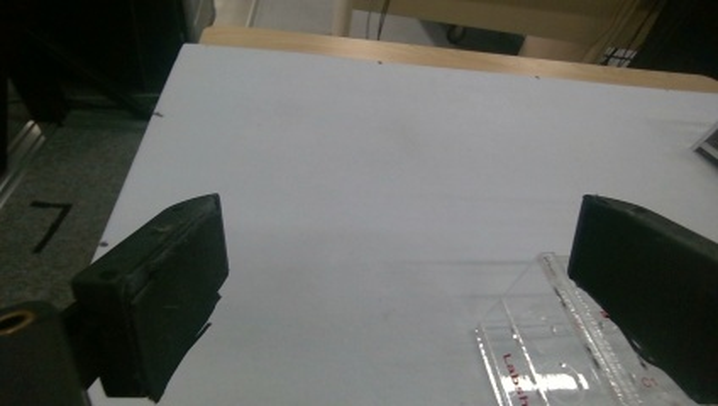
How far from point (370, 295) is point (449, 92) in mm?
262

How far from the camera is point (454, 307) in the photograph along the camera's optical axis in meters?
0.21

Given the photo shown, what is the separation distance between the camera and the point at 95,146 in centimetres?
118.1

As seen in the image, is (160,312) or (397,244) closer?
(160,312)

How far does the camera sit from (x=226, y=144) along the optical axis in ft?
0.90

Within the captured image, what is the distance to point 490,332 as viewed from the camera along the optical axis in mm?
201

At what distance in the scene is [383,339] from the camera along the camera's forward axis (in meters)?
0.19

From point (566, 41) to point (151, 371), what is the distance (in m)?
2.01

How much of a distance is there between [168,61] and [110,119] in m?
0.28

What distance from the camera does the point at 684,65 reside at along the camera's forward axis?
1.20 metres

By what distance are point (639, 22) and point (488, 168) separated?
1.77 metres

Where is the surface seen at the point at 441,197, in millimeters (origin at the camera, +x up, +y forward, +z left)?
(5, 272, -61)

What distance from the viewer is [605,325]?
0.443ft

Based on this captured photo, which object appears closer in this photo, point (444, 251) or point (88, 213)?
point (444, 251)

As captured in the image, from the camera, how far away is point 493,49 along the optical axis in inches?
89.64

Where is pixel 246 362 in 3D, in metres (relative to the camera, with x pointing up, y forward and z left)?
(-0.075, 0.172, 0.053)

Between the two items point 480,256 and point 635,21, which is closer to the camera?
point 480,256

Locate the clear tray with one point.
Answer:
(541, 356)
